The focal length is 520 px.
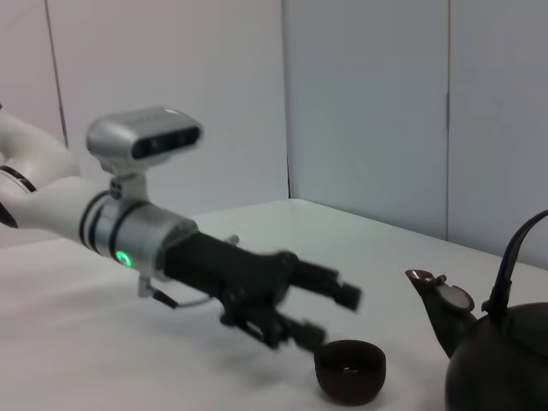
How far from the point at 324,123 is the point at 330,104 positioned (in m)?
0.036

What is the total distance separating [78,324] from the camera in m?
0.509

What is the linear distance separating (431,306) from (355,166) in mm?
530

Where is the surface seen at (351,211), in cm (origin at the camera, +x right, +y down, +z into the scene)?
(12.3, 0.9, 88.9)

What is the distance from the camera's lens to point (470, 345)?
29.0 cm

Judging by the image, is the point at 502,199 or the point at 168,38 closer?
the point at 502,199

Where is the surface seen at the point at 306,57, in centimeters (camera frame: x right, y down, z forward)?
(4.8, -26.1, 90.9)

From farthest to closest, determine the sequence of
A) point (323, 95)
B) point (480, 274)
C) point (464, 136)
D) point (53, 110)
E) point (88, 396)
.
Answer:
point (323, 95)
point (53, 110)
point (464, 136)
point (480, 274)
point (88, 396)

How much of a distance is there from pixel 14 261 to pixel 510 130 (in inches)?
26.05

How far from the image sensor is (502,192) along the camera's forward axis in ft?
2.084

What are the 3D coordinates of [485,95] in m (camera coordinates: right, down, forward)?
(0.248, -0.134, 0.631)

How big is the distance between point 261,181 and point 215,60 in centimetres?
23.8

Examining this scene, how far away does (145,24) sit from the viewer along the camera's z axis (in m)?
0.816

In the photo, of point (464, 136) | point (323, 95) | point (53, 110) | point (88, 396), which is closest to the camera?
point (88, 396)

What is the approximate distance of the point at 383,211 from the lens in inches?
32.39

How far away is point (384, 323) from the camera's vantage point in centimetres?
48.2

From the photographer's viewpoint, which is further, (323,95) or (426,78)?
(323,95)

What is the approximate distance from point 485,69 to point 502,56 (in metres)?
0.026

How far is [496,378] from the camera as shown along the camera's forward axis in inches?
10.44

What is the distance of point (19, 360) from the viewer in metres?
0.446

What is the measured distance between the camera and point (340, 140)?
877 mm

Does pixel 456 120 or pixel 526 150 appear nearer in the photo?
pixel 526 150

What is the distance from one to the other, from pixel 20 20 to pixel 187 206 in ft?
1.234
